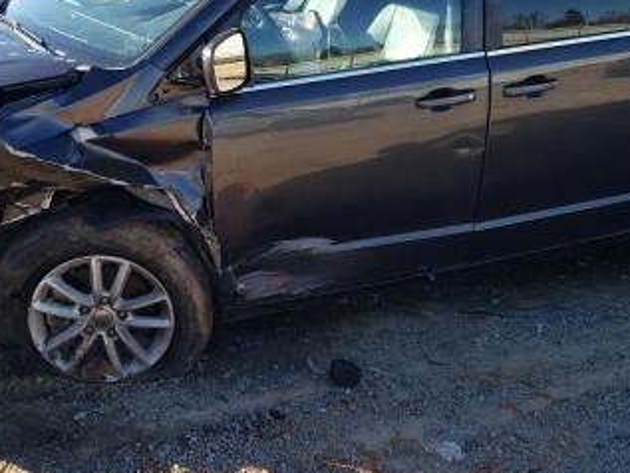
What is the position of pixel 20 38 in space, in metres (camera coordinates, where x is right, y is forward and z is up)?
(-1.24, 4.27, 0.83)

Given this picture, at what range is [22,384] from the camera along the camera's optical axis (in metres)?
3.95

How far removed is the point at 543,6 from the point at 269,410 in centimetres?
207

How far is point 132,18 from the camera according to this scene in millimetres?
4115

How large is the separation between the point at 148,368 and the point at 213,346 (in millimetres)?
424

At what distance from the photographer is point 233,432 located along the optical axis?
376 cm

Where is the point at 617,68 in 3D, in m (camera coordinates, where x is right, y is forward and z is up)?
(1.34, 4.65, 0.75)

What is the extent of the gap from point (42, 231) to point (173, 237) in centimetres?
49

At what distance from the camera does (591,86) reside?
458cm

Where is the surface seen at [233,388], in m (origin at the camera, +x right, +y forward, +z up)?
(-0.32, 4.06, -0.59)

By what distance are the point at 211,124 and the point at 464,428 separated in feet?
4.80

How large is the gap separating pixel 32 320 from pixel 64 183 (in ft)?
1.81

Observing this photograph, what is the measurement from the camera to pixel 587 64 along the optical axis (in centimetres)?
456

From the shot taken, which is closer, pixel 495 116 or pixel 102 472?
pixel 102 472

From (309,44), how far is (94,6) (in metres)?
1.03

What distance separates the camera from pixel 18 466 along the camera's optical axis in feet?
11.4

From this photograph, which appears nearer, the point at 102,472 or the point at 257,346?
the point at 102,472

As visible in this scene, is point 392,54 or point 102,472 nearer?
point 102,472

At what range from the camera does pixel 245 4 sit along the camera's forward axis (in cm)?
386

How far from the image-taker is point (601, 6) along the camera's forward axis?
4.65m

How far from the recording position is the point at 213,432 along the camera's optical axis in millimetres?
3747
